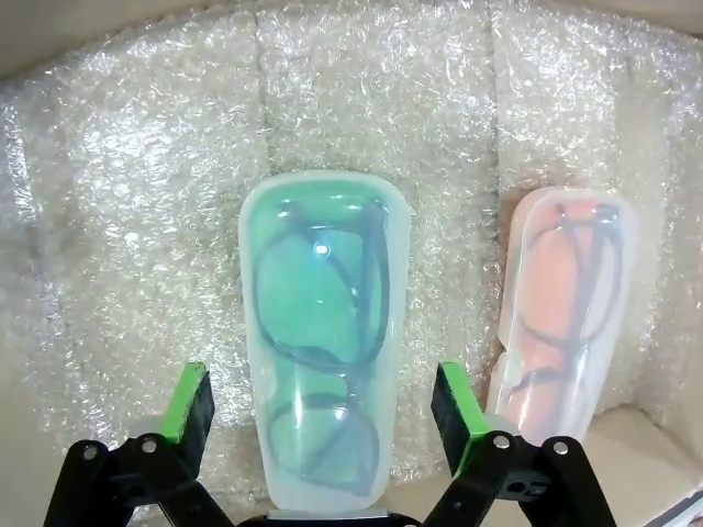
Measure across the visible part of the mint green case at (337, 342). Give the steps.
Actual span ≈ 6.6 cm
Edge pixels: (246, 342), (400, 342)
Apparent span = 400 - 246 = 154 px
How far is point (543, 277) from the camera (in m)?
0.151
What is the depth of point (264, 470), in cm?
19.3
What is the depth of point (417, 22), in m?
0.133
